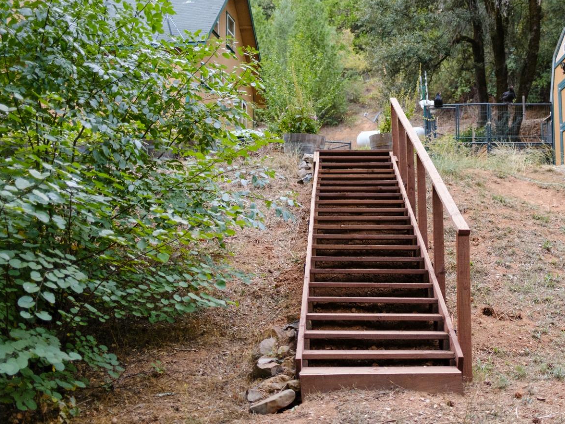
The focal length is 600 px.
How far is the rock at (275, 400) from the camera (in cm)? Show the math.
Endpoints: (251, 411), (295, 392)
Real span ≈ 30.5 cm
Span in pixels = √((295 − 251)² + (411 − 392)²) = 48 px
Depth = focal length × real span / span in pixels = 600 × 30.5 / 48 = 381.2 cm
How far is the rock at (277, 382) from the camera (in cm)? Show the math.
Endpoints: (260, 389), (291, 378)
Real span ≈ 22.4 cm
Span in pixels = √((291 − 260)² + (389 − 378)²) = 33 px
Depth = focal length × real span / span in pixels = 600 × 22.4 / 33 = 407.3 cm
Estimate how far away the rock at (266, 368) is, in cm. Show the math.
Endpoints: (253, 368), (283, 368)
Real span ≈ 21.6 cm
Span in pixels = 283 − 253 = 30 px
Depth = focal length × real span / span in pixels = 600 × 21.6 / 30 = 432.0 cm
